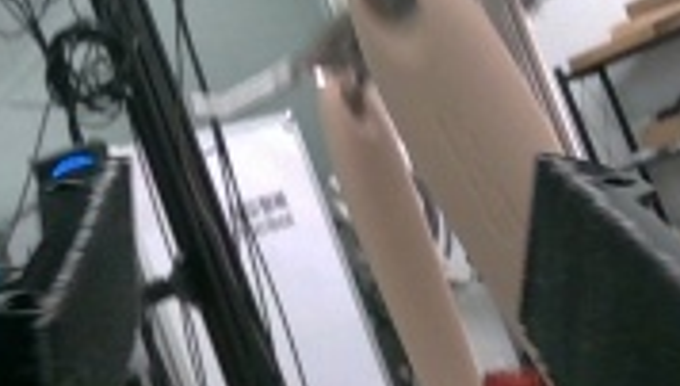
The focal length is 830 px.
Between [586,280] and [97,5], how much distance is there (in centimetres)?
152.8

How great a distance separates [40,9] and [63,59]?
14.8cm

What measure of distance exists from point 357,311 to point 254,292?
3.659 feet

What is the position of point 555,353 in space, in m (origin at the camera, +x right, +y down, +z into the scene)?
(0.024, 0.018, 0.099)

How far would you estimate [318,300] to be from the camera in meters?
2.50

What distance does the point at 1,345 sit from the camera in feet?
0.23

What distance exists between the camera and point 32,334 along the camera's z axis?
69 millimetres

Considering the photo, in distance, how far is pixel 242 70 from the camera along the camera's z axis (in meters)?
3.31

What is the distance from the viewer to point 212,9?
10.867 feet

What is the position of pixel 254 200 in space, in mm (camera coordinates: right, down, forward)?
(-254, 22, 2404)

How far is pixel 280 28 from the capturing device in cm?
350.2

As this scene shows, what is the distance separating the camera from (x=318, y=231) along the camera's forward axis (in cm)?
257.3

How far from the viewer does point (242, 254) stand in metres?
1.53

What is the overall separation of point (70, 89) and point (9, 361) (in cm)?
145.3

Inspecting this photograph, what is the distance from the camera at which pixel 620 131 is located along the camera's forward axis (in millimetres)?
3125

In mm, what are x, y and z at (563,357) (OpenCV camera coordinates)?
(25, 18, 97)

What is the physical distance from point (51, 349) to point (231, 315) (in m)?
1.45
